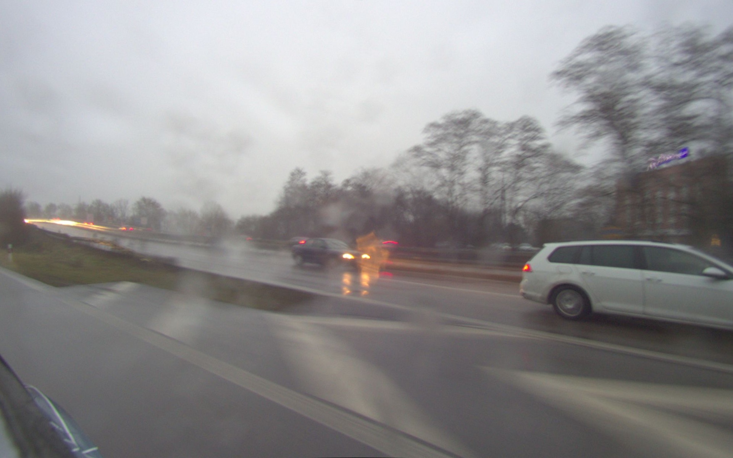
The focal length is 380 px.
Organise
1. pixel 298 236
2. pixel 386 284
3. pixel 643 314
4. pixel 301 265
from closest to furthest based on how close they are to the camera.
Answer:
pixel 643 314, pixel 386 284, pixel 301 265, pixel 298 236

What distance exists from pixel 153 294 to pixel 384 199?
162ft

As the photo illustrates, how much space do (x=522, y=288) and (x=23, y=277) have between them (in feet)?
62.0

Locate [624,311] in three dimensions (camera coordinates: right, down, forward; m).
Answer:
(4.25, 1.31, 6.15)

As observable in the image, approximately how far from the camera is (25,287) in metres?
12.4

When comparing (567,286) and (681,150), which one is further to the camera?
(681,150)

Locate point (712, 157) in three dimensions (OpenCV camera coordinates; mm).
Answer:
(22198, -4285, 24006)

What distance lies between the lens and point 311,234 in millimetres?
72451

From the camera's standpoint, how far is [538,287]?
711 centimetres

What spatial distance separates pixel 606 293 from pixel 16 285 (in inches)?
673

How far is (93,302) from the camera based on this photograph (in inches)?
374

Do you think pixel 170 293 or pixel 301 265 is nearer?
pixel 170 293

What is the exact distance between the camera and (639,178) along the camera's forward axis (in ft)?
91.4

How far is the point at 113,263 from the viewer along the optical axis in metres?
20.4

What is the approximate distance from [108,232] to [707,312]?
3136 inches

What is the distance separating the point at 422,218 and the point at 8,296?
144ft

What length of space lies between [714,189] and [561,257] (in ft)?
94.5

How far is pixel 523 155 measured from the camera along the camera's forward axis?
43521 millimetres

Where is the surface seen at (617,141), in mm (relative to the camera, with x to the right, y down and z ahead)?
(20892, -6805, 30968)

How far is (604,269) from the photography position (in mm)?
6436

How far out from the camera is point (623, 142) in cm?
2709

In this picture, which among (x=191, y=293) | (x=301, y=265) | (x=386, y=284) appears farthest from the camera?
(x=301, y=265)

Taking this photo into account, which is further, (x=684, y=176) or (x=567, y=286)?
(x=684, y=176)
